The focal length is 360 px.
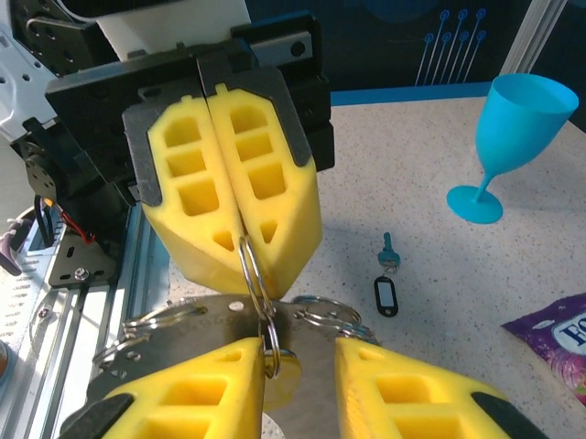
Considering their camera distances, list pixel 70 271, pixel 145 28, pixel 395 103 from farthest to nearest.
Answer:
pixel 395 103 → pixel 70 271 → pixel 145 28

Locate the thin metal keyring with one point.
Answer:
(254,274)

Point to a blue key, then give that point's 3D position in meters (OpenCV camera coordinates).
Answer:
(389,247), at (0.116, 0.029, 0.436)

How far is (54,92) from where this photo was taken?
0.385 ft

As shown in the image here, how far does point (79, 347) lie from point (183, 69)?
32.5cm

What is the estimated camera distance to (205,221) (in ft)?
0.318

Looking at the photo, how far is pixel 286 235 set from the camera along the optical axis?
0.096 m

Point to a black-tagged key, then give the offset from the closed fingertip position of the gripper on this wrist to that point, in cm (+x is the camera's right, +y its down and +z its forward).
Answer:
[386,295], offset (9.9, 4.4, 29.6)

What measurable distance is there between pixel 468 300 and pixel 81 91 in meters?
0.397

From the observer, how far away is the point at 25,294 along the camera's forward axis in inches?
14.84

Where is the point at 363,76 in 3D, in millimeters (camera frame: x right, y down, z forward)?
(138, -295, 716)

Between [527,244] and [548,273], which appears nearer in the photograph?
[548,273]

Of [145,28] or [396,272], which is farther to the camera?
[396,272]

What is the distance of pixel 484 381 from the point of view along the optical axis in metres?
0.330

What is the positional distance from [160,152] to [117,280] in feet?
1.113

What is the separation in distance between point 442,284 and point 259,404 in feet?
1.192

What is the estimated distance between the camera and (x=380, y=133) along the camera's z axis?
611 millimetres

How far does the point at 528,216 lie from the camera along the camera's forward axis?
18.95 inches

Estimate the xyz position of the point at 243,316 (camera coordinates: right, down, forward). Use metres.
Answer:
(-0.014, 0.025, 0.095)

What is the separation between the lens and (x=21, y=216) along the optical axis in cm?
45.0
